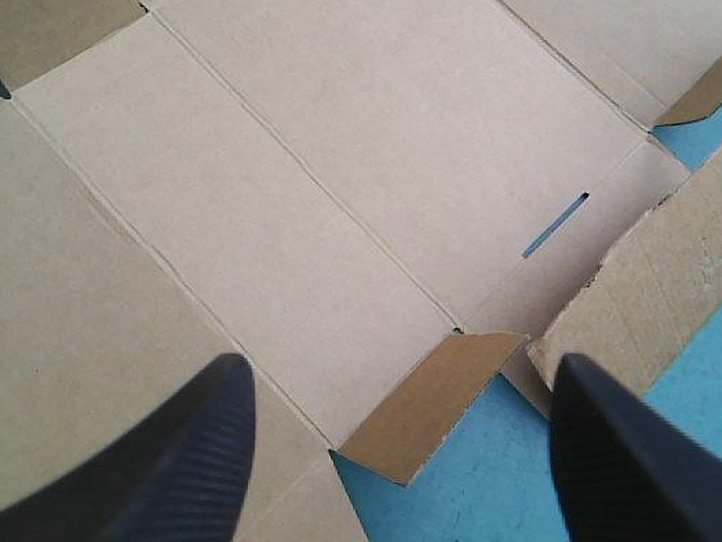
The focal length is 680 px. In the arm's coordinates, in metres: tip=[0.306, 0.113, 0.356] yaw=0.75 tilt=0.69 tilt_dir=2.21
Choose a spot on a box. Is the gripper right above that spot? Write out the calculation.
Box: at (356, 152)
Spot straight below the gripper: (344, 434)
Error right in the picture ≈ 0.000 m
Error up in the picture ≈ 0.168 m
Picture right, in the arm's axes = (cos(yaw), sin(yaw)) = (cos(0.75), sin(0.75)) = (0.732, 0.682)
Picture up, in the arm's axes = (-sin(yaw), cos(yaw)) = (-0.682, 0.732)
Move = error right × picture right + error up × picture up = 0.000 × (0.732, 0.682) + 0.168 × (-0.682, 0.732) = (-0.115, 0.123) m
Goal = tip + move = (0.306, 0.113) + (-0.115, 0.123) = (0.191, 0.236) m
Length of the move = √((-0.115)² + 0.123²) = 0.168 m
Lined up (within 0.02 m)? 0.168 ≥ 0.02, so no
